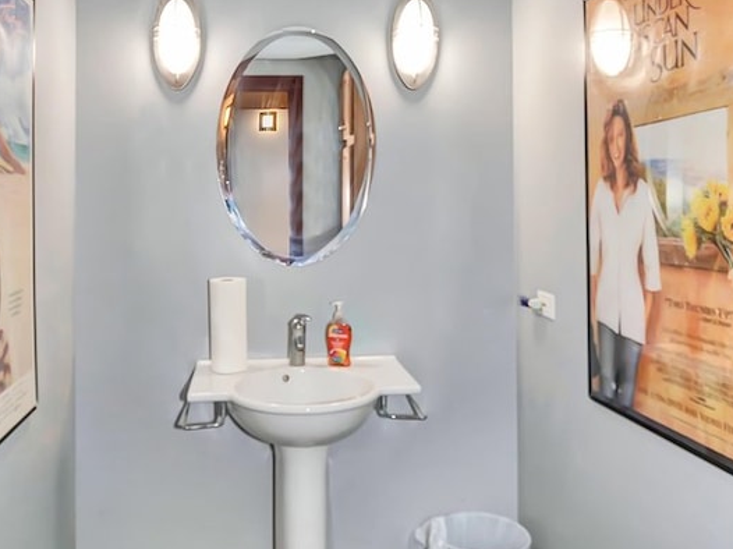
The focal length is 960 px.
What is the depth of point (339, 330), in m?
3.174
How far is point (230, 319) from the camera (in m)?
3.111
